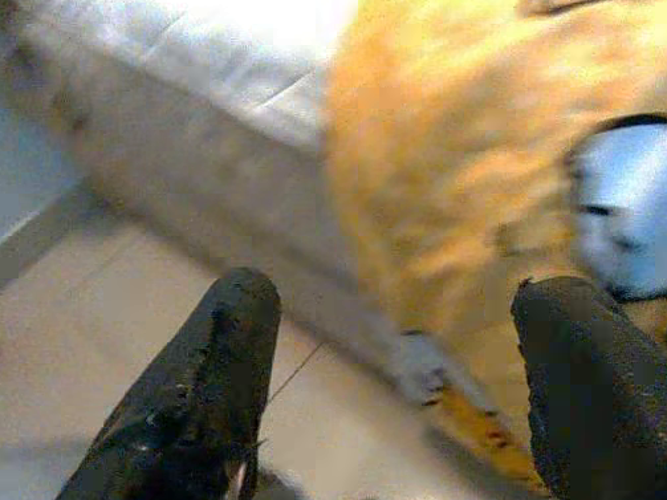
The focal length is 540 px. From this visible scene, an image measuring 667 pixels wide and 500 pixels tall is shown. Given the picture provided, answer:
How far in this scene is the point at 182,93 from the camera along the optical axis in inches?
24.61

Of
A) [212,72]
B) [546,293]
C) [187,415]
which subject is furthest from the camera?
[212,72]

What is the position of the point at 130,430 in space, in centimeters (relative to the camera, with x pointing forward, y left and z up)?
(6.1, 2.3, -2.0)

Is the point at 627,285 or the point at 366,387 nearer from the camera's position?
the point at 627,285

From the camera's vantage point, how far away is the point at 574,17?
0.885 feet

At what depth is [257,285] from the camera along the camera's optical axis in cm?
9.8

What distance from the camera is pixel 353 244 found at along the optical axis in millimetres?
487

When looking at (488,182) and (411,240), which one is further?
(411,240)

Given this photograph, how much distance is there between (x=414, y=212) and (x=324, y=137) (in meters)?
0.106

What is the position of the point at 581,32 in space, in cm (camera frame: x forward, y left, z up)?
(26.6, -12.6, 11.1)

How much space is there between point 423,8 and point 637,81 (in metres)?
0.148

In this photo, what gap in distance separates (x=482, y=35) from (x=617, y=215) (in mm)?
129

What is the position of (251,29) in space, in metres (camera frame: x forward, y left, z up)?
(0.478, 0.073, 0.195)

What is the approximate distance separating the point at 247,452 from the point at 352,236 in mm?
410

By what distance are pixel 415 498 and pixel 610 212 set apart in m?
0.593

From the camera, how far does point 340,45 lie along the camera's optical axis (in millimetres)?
390

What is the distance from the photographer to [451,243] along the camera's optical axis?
364 mm

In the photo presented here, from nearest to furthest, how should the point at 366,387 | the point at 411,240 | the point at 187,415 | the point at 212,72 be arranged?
the point at 187,415
the point at 411,240
the point at 212,72
the point at 366,387

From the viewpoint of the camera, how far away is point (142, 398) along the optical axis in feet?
0.212

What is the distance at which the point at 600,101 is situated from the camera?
0.262m

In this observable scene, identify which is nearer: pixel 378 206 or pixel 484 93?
pixel 484 93

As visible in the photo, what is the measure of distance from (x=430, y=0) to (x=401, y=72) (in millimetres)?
49

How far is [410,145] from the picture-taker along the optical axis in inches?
13.92
